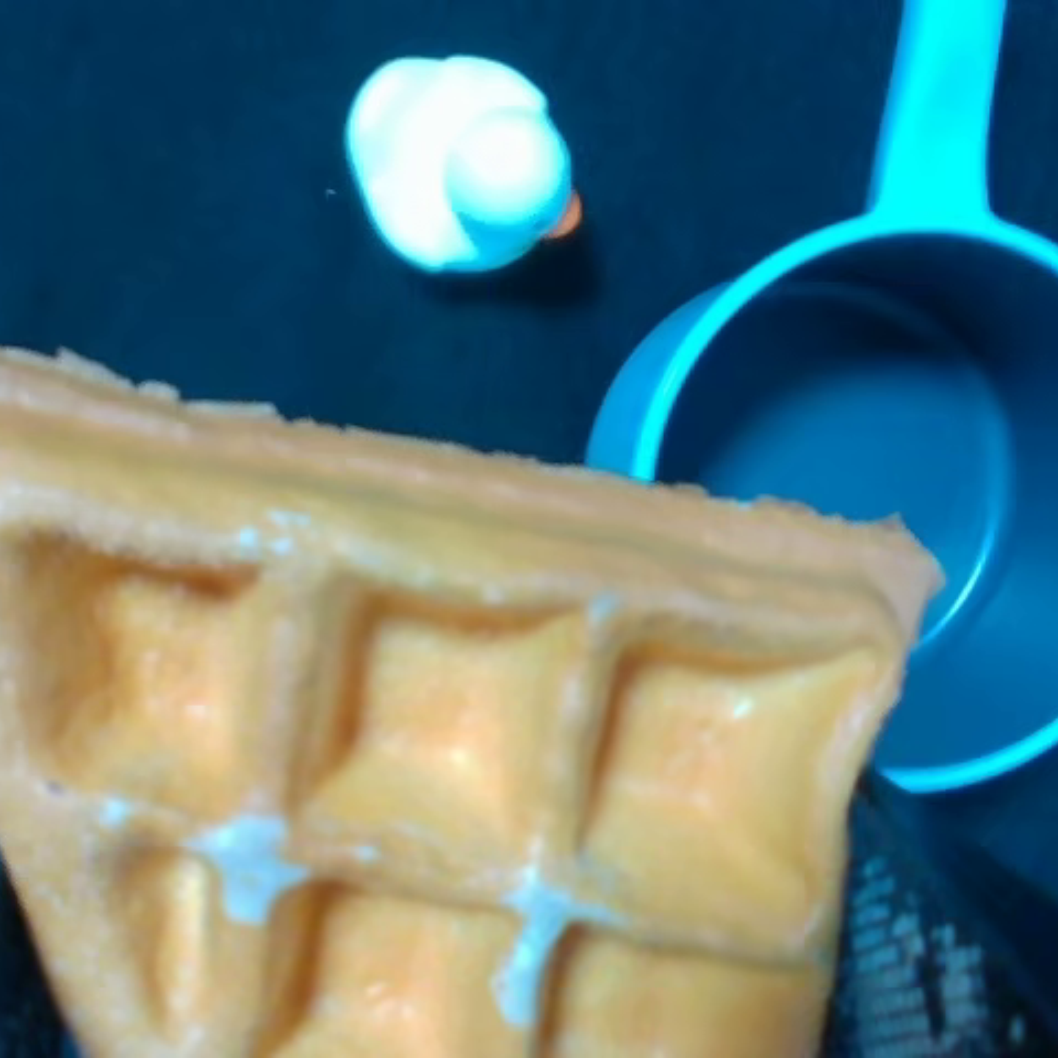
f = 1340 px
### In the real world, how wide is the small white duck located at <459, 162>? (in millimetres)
44 millimetres

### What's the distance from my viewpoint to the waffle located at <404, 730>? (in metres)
0.100 metres

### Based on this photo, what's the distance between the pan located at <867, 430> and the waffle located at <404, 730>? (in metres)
0.252 metres

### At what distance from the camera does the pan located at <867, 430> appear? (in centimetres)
32.2 centimetres

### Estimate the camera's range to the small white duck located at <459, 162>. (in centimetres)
28.1 centimetres

